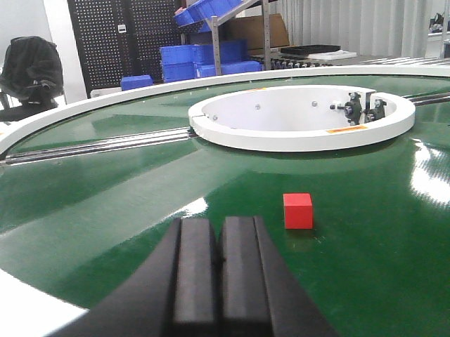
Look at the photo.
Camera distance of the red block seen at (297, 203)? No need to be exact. Close to 18 in.
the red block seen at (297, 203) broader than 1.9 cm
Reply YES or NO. YES
